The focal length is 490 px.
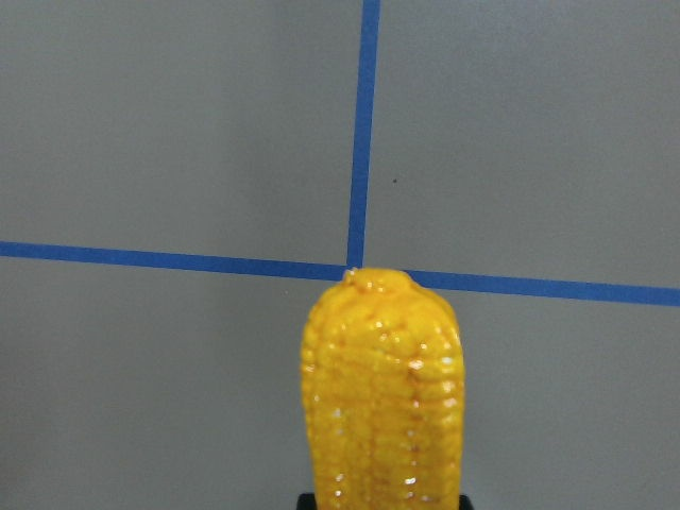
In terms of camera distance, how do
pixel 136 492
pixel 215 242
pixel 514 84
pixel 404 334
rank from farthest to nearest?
pixel 136 492 → pixel 215 242 → pixel 514 84 → pixel 404 334

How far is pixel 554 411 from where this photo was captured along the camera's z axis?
0.291 metres

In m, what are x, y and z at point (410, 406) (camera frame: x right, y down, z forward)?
(0.021, 0.045, 0.144)

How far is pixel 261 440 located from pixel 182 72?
0.779 ft

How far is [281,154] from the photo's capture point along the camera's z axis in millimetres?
297

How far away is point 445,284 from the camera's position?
292 millimetres

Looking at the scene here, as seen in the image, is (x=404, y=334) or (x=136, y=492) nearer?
(x=404, y=334)

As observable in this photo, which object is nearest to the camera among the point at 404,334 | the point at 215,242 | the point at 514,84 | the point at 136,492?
the point at 404,334

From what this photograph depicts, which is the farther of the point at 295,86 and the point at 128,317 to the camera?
the point at 128,317

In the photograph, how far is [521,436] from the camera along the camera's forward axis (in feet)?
0.967

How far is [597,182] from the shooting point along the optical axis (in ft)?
0.900

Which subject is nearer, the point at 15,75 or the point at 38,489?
the point at 15,75

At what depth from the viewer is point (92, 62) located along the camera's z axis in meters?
0.307

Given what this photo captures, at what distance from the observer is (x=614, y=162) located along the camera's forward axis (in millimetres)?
272

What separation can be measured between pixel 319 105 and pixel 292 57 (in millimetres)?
32

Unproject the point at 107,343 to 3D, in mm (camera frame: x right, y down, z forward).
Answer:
(-155, 60, 326)

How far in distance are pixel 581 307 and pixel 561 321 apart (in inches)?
0.54

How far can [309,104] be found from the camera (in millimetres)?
292

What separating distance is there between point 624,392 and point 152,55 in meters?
0.347

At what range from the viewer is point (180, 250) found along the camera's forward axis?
1.025 feet

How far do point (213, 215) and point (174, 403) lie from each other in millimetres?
128

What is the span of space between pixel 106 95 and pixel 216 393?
0.665 feet

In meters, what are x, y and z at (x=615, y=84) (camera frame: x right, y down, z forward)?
(0.151, -0.093, 0.268)
